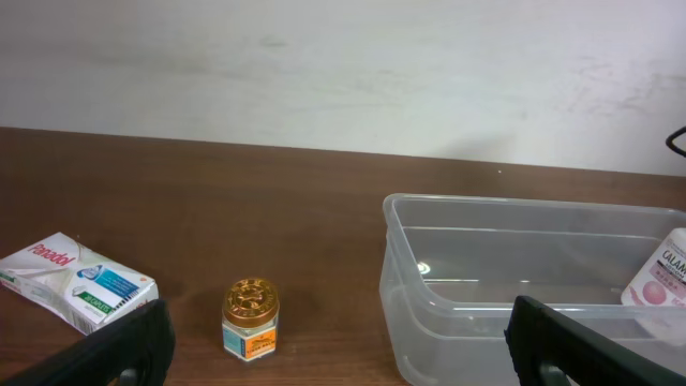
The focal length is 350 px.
How much is the width of the gold lid in cm?
about 3.7 cm

I want to know how far the box at <89, 290> is from the camera. (in cm)
about 25.6 cm

